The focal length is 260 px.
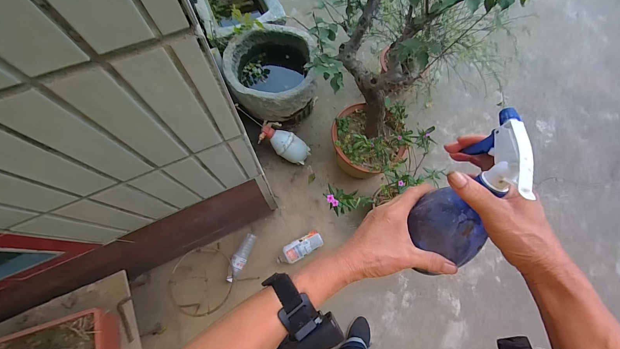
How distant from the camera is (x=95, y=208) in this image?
658 millimetres

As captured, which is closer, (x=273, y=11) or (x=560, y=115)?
(x=273, y=11)

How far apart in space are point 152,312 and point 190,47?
1.242 meters

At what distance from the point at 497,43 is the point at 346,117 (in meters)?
0.799

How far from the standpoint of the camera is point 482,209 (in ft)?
0.826

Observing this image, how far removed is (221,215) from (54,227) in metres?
0.532

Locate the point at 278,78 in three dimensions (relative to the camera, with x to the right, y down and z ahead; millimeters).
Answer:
(-189, -578, 1585)

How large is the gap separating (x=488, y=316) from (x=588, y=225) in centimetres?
75.7

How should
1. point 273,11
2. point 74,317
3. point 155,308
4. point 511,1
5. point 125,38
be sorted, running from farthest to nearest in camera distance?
point 273,11 → point 155,308 → point 74,317 → point 511,1 → point 125,38

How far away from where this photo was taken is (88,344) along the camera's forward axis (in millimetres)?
745

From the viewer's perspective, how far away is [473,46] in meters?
1.117

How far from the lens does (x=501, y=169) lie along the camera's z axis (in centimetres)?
24.9

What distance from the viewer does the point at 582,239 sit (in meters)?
1.320

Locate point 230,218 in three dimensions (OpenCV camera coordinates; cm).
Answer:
(-33.7, 18.6, 111.0)

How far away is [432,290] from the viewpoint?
121.7 cm

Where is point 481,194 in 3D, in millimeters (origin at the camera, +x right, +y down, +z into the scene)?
(164, 19, 251)

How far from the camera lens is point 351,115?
1246 mm

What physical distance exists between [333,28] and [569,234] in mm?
1541

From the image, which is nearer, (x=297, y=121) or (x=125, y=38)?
(x=125, y=38)

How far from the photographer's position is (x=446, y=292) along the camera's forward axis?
121.3cm

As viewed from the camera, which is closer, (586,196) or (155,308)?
(155,308)

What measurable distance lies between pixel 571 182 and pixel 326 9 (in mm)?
1555

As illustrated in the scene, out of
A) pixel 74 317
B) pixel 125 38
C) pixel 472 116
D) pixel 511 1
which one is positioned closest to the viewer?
pixel 125 38
